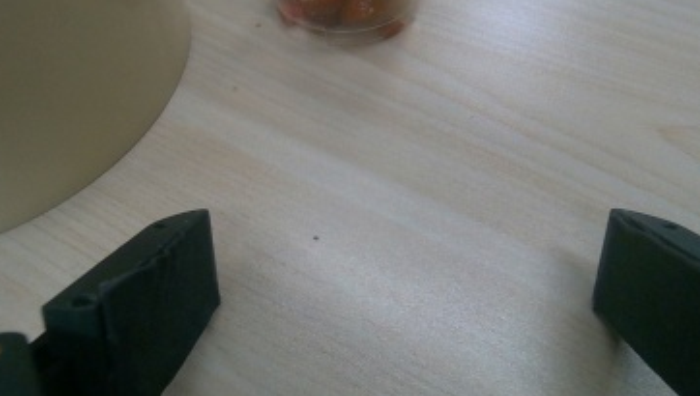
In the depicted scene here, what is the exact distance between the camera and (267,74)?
13.5cm

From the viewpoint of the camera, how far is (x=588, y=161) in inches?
4.57

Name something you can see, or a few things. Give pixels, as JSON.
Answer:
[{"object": "bowl", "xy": [64, 78]}]

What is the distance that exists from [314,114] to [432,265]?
0.187 feet

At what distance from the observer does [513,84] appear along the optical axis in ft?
0.422

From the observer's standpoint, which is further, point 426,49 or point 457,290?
point 426,49

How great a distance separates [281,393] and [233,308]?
23 mm

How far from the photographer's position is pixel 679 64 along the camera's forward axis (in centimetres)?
13.0

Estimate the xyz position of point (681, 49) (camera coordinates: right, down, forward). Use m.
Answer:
(0.109, -0.049, 0.133)

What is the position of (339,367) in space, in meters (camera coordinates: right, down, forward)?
(-0.002, 0.039, 0.096)

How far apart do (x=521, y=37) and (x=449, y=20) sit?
0.080 feet

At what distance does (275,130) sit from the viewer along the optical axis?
0.126 meters

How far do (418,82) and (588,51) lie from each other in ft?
0.189

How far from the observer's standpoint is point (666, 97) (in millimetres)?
125

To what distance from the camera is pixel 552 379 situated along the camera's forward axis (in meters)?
0.093

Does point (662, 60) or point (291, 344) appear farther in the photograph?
point (662, 60)

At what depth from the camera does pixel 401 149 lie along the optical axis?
0.395 feet

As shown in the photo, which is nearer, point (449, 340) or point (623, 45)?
point (449, 340)
